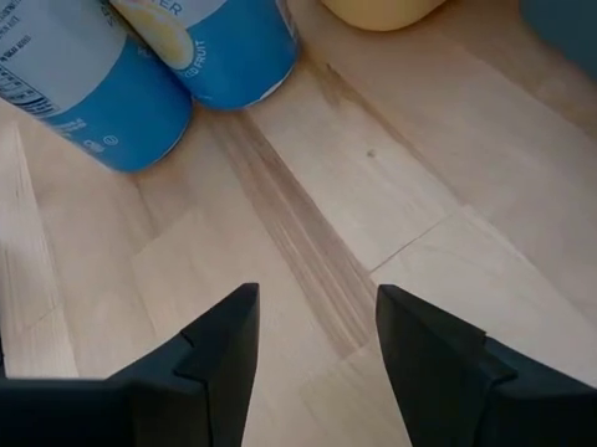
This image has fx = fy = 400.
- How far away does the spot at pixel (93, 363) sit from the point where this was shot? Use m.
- 0.186 m.
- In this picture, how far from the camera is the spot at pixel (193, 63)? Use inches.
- 6.9 in.
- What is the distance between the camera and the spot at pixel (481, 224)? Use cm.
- 15.0 cm.
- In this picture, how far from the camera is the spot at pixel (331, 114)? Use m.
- 0.190 m.
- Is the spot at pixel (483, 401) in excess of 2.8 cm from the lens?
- Yes.
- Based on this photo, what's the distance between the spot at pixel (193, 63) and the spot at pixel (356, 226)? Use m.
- 0.101 m.
